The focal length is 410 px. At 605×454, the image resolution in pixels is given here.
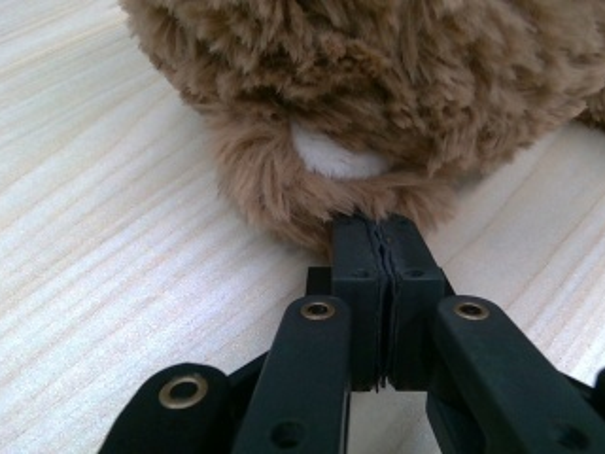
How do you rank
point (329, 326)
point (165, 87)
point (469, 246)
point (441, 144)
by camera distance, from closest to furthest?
1. point (329, 326)
2. point (441, 144)
3. point (469, 246)
4. point (165, 87)

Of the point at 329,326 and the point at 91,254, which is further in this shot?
the point at 91,254

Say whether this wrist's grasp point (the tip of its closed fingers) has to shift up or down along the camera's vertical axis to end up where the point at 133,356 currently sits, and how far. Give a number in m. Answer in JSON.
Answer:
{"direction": "down", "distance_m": 0.026}

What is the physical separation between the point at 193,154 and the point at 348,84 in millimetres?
76

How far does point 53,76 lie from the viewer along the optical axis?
0.541 feet

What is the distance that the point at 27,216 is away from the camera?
0.425 feet

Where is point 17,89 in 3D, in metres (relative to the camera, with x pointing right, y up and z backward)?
(-0.107, 0.052, -0.161)

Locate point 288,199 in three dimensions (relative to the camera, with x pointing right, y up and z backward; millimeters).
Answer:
(-3, 6, -94)

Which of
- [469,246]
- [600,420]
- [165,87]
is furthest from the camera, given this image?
[165,87]

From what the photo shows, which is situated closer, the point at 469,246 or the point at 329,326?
the point at 329,326

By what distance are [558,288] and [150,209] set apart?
0.397ft

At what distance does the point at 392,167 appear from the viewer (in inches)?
3.86

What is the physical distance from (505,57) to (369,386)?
0.227 feet

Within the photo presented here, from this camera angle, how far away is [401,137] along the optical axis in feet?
0.291

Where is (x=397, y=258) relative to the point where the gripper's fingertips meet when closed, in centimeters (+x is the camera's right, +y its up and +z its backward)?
(0.0, 0.0, 3.1)

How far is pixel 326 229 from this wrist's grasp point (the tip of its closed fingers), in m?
0.019

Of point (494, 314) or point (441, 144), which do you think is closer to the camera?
point (494, 314)

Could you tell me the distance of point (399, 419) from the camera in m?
0.093

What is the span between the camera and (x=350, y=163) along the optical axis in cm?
9.5

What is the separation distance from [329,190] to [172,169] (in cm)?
6.5

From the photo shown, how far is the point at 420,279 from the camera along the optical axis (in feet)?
0.240

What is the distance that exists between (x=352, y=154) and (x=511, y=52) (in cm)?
3.8

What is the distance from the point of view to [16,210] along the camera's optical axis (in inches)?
5.16

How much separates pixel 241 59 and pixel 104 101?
0.321 ft

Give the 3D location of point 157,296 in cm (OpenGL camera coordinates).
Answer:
(-3.9, -1.9, -11.4)

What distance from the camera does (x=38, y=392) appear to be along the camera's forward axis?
0.335ft

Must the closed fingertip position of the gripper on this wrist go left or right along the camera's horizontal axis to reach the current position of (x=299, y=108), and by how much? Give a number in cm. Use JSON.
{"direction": "left", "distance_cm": 2.0}
